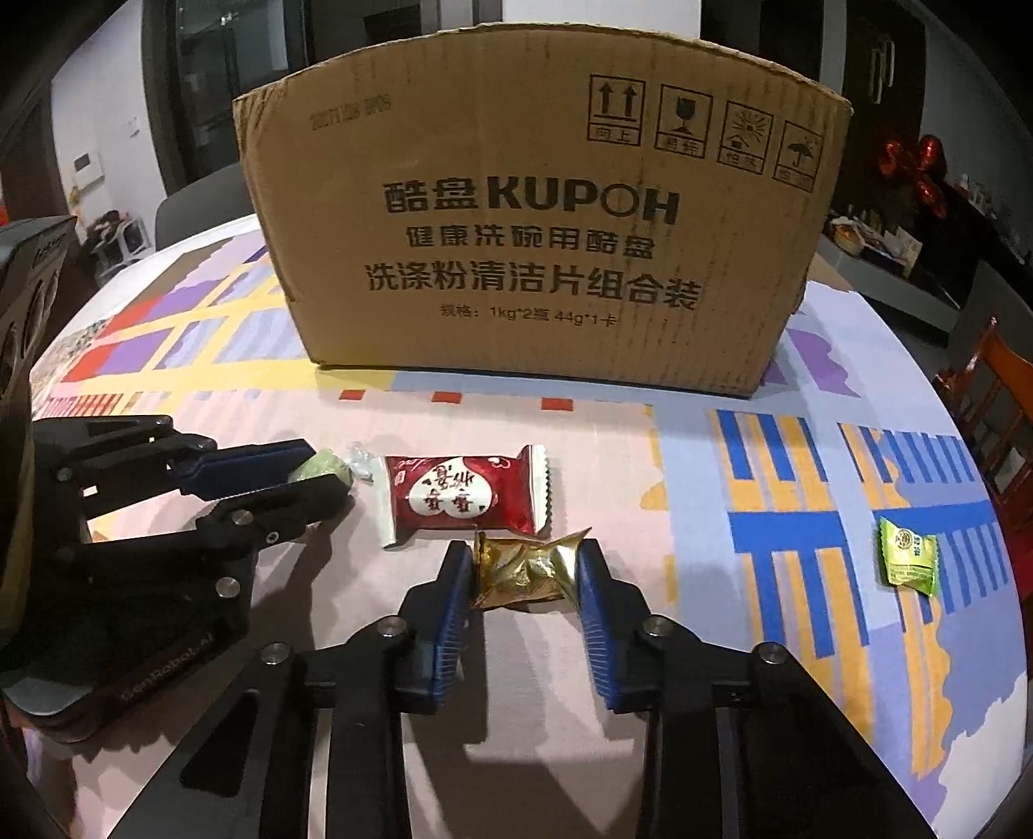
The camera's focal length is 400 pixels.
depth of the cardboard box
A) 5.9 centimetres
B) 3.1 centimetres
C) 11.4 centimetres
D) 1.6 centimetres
C
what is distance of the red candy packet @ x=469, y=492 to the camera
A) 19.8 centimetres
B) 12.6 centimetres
B
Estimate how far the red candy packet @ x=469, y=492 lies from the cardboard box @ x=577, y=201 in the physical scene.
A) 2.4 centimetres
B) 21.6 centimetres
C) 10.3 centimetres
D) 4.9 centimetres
C
